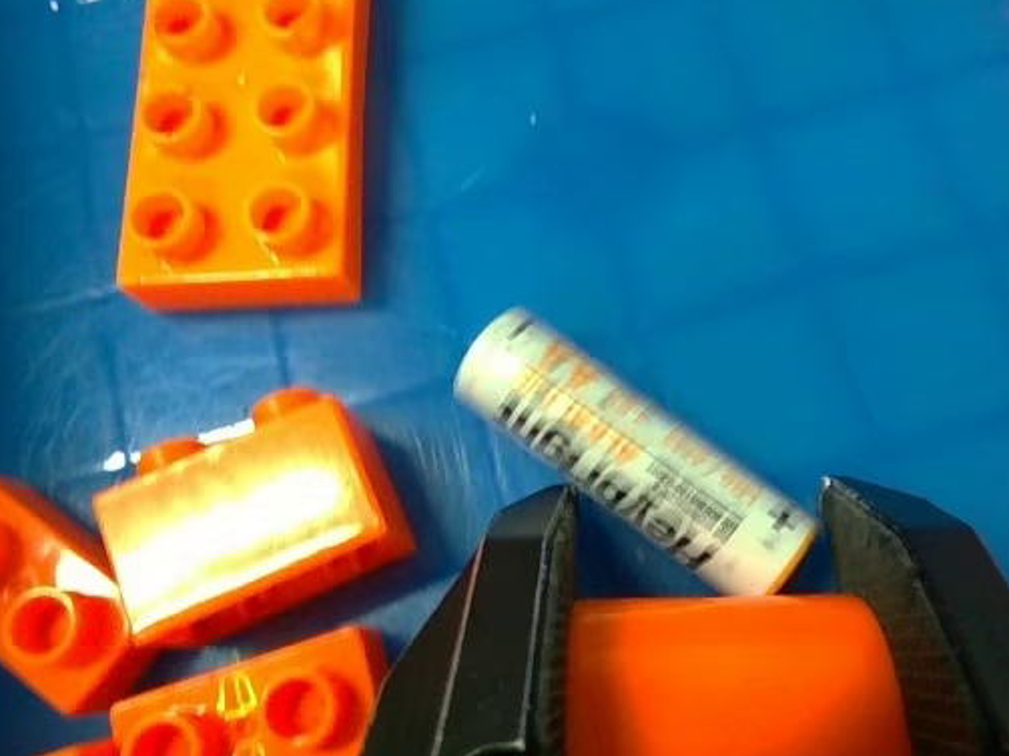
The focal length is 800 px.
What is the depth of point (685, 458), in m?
0.096
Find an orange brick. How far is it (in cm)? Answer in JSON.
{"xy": [239, 528], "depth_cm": 8.9}
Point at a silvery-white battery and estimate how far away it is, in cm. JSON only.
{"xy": [524, 378], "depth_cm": 9.8}
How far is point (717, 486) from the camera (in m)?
0.095
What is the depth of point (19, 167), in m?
0.114
